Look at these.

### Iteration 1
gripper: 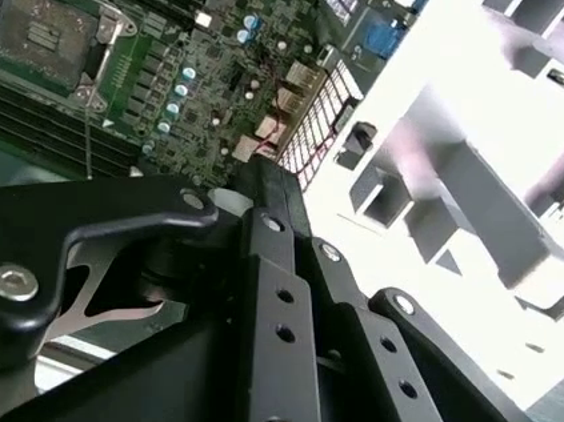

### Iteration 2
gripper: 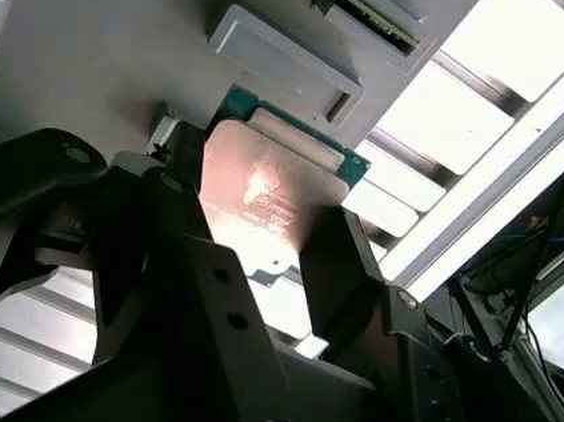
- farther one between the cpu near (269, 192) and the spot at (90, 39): The spot at (90, 39).
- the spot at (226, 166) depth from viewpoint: 14.1 cm.
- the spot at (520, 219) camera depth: 130.2 cm.
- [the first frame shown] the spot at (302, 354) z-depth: 8.0 cm.
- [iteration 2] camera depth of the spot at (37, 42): 18.9 cm.
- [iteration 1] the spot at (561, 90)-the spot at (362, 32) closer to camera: The spot at (362, 32).
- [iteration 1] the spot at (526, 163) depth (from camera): 40.1 cm.
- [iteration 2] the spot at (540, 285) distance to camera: 124.2 cm.
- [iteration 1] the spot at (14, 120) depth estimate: 34.2 cm.
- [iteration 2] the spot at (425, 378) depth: 9.2 cm.
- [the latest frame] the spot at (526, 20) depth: 20.8 cm.
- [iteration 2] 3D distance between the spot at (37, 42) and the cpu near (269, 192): 11.3 cm.
